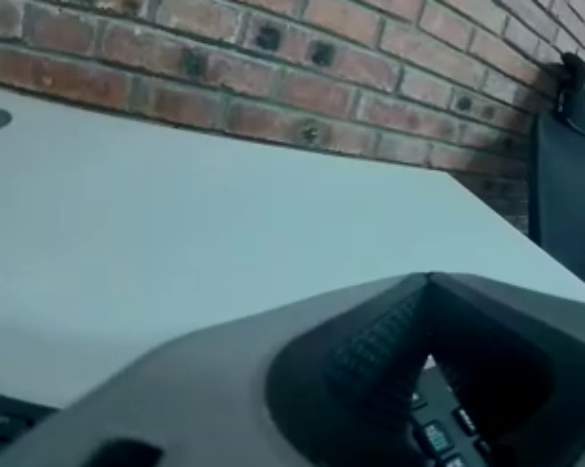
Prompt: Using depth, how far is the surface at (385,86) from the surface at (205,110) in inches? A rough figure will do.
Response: 10

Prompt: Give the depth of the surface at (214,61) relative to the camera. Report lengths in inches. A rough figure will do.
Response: 14

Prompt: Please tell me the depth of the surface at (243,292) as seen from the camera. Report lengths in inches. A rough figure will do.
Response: 9

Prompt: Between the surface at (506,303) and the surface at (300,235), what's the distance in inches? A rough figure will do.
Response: 8

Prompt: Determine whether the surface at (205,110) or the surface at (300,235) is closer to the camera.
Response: surface at (300,235)

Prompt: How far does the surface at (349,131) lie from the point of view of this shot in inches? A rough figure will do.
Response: 17

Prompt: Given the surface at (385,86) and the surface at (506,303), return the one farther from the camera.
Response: surface at (385,86)

